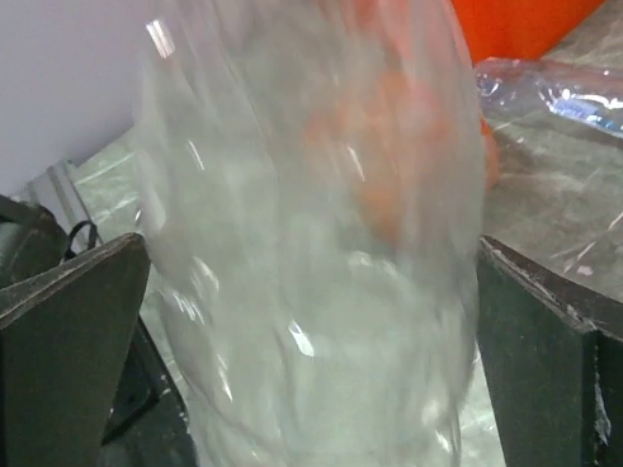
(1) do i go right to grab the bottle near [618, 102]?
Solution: Yes.
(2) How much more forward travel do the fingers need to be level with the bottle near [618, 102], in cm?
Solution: Approx. 20.2 centimetres.
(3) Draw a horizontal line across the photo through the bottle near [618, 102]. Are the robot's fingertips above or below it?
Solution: Below.
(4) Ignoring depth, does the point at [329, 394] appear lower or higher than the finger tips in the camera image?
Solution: Lower.
